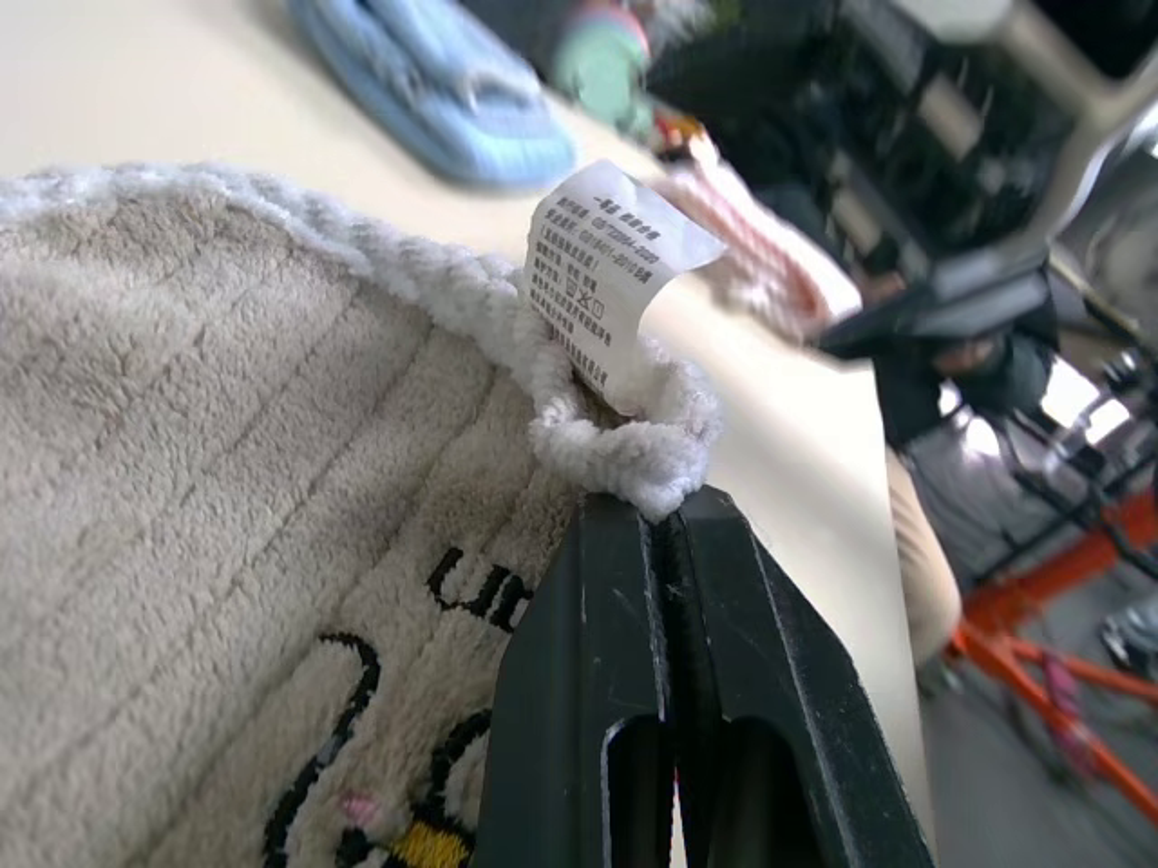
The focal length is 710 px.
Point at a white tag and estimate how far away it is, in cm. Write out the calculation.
Position in the image: (608, 239)
Endpoints: (565, 346), (651, 191)
Apparent span = √((651 - 565)² + (346 - 191)²) = 177 px
True span ≈ 2.5 cm
Depth = focal length × true span / apparent span = 710 × 2.5 / 177 = 10.0 cm
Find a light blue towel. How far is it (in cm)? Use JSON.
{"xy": [424, 67], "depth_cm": 36.3}
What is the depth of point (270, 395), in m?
0.107
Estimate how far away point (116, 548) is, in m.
0.086
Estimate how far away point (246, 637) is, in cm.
8.5
